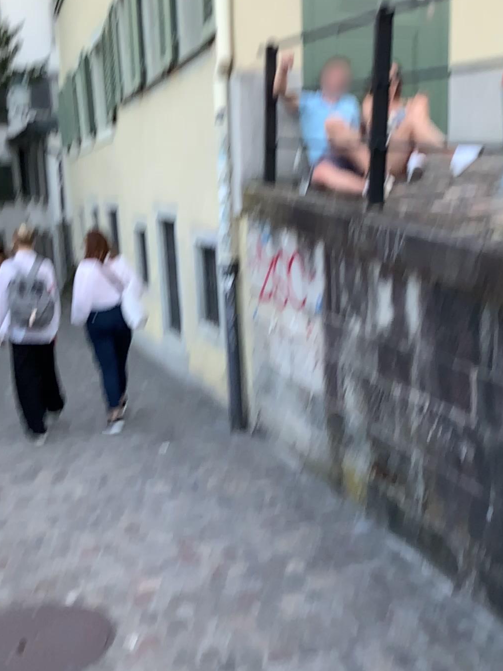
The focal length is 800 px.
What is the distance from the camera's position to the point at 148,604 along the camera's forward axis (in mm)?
3506

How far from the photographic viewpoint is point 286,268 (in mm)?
4972

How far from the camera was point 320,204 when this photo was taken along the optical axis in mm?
4322

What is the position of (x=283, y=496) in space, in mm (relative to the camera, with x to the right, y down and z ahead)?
(192, 965, 4760)

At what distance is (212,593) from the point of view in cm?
356

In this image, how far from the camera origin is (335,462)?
4502 mm

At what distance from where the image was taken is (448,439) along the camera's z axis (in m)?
3.29

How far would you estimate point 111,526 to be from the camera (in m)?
4.48

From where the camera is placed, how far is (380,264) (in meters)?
3.63

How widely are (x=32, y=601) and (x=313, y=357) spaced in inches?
79.8

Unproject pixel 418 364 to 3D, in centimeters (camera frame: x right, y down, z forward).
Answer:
(74, 13, 348)

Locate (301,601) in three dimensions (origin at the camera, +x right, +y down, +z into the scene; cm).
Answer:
(22, 115, 341)

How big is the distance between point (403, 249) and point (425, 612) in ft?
4.95

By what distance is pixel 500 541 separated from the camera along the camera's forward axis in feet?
9.73
